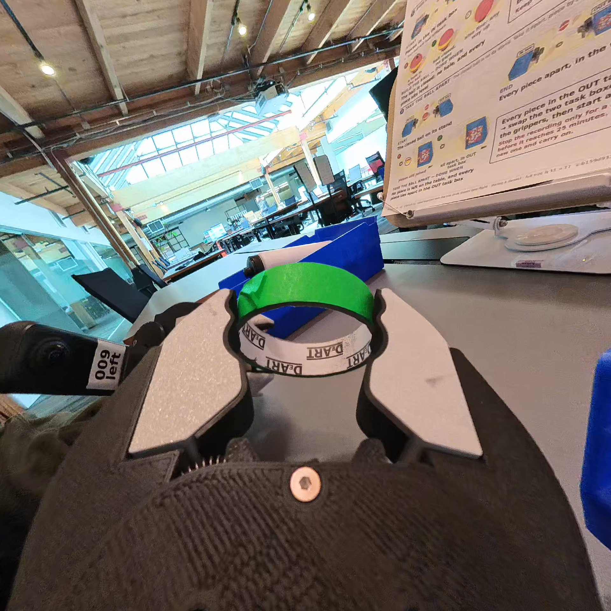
### Tell me the distance from the camera to the point at [355, 20]. Give it in metres. Number only.
4.97

### Distance from camera: which is greater, the point at [539, 40] or the point at [39, 7]?
point at [39, 7]

### Estimate the distance from the camera to the point at [23, 142]. Give it in metres. Number only.
3.66

### Please estimate how far the point at [539, 40] lies from the point at [355, 20]. Give it in metres. Number only.
7.14

### How much further from the lens than the point at [569, 253] is the point at [346, 5]? Give it in metres. Number only.
3.75

### The point at [346, 5] from the point at [47, 85], distance? Give it in metres. Number only.
4.45

### How far do you reckon the point at [39, 7] is from the point at [23, 142]? Give it in metres. Number only.
1.97

### Tell me the distance from the camera to the point at [47, 85]. Give it in metres. Number only.
3.30

